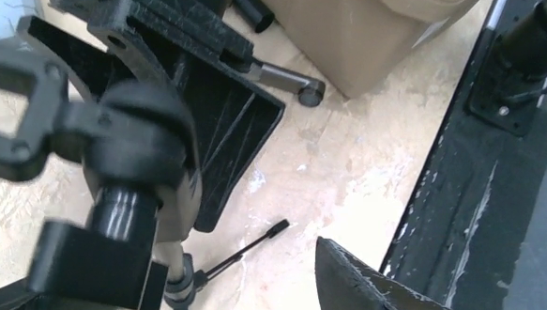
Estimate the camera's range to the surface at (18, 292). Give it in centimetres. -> 8.4
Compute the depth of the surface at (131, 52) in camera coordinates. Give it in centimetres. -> 15.4
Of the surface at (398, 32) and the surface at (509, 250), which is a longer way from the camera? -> surface at (509, 250)
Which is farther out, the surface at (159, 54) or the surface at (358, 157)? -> surface at (358, 157)
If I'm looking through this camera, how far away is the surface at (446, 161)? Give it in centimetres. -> 42.9
